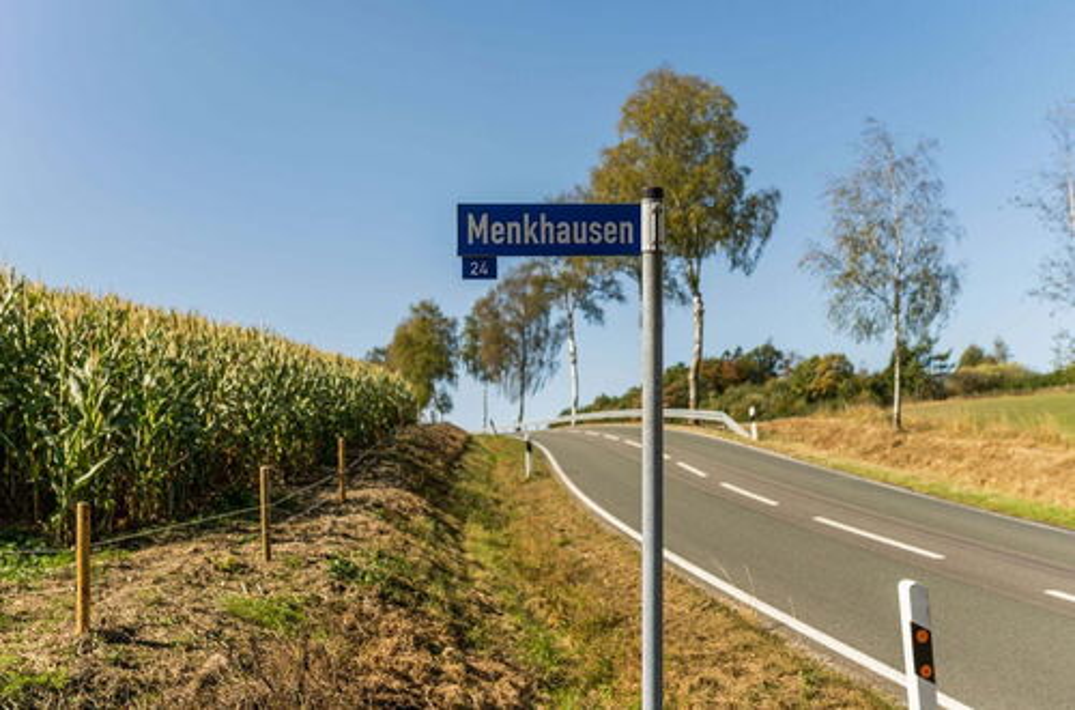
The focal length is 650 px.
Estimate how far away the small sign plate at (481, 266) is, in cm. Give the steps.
Endpoints: (461, 268), (497, 268)
True size ≈ 19.6 cm
Size in pixels = 497 − 461 = 36 px
Depth = focal length × true size / size in pixels = 650 × 19.6 / 36 = 353.9 cm
